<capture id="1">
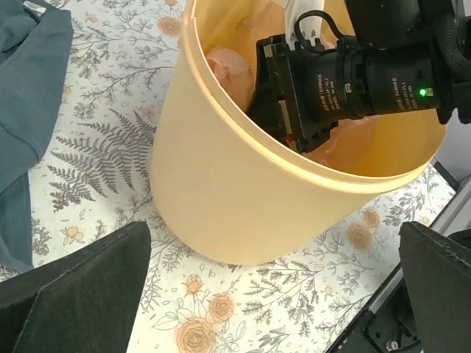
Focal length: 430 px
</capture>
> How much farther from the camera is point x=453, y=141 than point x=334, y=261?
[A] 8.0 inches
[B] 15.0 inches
A
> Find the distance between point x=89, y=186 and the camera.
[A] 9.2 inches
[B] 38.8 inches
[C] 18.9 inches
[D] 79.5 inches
C
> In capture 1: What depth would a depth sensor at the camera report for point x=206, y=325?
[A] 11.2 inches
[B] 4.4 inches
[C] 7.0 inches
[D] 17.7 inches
D
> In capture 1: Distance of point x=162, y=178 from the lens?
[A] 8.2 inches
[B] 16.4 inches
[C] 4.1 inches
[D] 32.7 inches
B
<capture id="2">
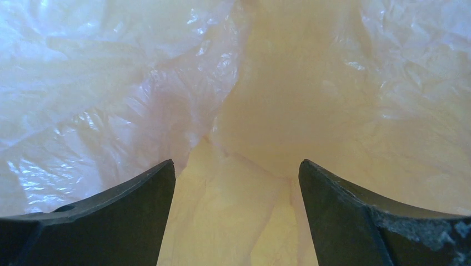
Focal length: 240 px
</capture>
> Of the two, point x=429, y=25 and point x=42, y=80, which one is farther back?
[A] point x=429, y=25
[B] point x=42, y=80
B
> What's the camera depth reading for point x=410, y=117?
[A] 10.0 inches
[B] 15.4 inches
A
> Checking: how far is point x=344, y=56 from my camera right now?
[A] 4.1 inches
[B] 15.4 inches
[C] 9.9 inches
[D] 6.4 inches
C
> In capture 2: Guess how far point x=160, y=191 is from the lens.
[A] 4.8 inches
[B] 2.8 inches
A
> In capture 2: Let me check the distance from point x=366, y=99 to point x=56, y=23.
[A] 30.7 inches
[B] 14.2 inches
B
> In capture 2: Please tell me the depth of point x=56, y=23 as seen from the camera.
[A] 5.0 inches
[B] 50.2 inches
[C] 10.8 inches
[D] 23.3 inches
C
